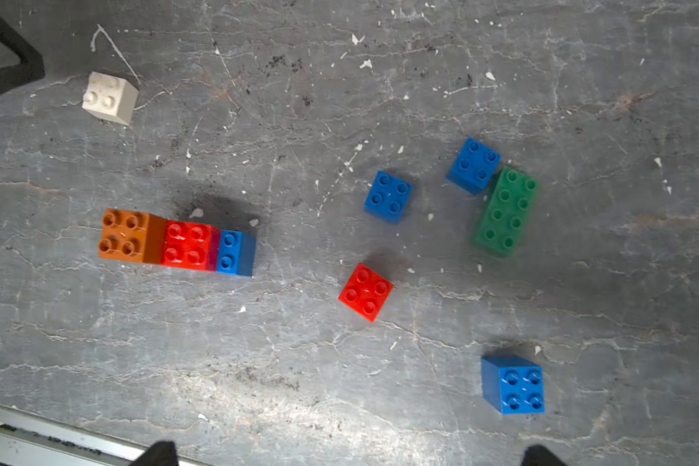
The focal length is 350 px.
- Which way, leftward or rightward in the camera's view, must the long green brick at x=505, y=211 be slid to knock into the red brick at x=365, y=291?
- leftward
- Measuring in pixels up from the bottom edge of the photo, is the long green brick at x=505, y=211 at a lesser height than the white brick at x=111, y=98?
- yes
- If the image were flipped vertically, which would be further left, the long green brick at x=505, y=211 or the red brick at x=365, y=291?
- the red brick
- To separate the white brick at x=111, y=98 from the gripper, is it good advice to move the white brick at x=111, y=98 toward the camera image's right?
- no
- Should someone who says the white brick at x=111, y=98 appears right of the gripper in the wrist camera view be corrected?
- yes
